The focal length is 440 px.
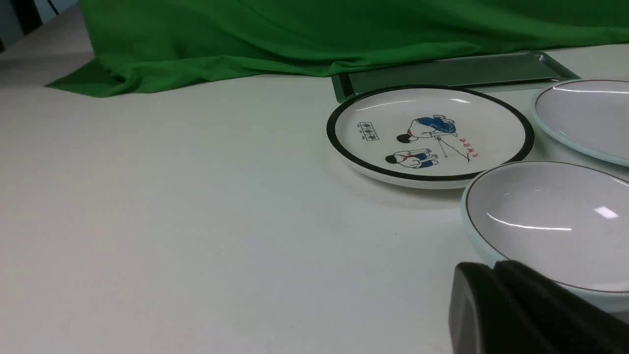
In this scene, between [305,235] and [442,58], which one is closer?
[305,235]

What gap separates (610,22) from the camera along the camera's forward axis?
63.7 cm

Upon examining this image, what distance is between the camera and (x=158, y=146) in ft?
1.57

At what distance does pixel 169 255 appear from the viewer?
0.34 meters

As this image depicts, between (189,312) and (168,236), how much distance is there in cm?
8.4

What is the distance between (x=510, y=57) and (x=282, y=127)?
35.2cm

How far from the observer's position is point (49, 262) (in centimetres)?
34.2

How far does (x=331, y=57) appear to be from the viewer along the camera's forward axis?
61.5cm

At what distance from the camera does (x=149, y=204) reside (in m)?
0.39

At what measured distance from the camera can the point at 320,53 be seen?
2.020 feet

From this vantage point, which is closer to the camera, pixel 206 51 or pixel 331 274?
pixel 331 274

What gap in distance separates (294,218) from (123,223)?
145 millimetres

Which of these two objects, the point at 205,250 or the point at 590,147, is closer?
the point at 205,250

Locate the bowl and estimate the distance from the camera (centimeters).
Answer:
[550,221], 34.3 centimeters

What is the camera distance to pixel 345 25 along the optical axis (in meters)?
0.61

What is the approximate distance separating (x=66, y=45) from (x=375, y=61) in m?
0.55

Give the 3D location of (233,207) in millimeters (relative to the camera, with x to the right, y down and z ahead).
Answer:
(-71, 21, 384)

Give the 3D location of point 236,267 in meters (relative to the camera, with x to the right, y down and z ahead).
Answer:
(-0.058, 0.062, 0.324)
